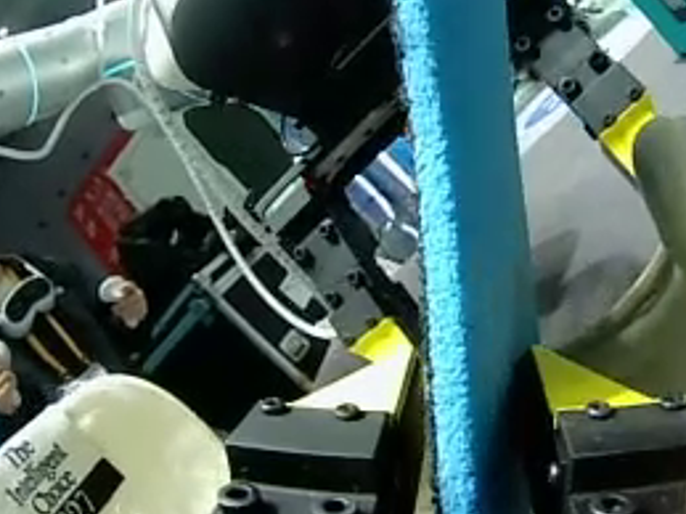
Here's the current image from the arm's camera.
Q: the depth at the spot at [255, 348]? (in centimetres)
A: 209.7
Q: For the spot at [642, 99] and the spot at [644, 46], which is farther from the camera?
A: spot at [644, 46]
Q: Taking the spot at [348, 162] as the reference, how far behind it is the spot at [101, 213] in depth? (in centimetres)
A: 545.1
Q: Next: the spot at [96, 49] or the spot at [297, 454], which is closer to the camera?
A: spot at [297, 454]
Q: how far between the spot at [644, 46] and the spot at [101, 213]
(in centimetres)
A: 583.4
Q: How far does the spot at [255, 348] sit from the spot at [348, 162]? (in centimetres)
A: 195.9
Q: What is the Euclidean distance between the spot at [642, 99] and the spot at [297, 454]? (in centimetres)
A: 13.2
